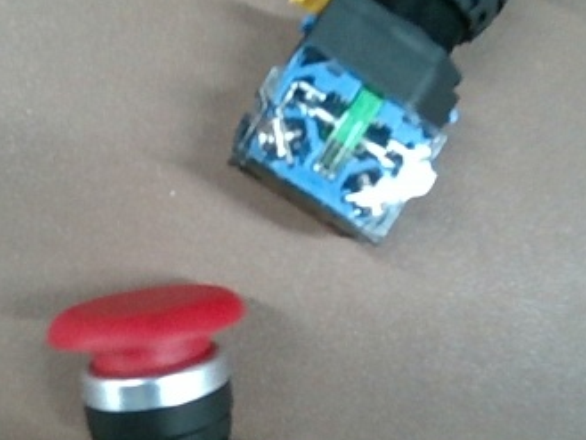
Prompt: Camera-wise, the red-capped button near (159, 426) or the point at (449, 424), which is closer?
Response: The red-capped button near (159, 426) is the nearer one.

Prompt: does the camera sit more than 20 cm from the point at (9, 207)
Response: no

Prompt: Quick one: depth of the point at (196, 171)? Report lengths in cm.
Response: Around 15.4 cm.

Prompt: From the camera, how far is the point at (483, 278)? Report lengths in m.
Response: The depth is 0.165 m.

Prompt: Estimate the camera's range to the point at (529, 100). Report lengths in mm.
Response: 168 mm from the camera.

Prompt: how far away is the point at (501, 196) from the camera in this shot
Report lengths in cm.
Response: Its depth is about 16.6 cm.

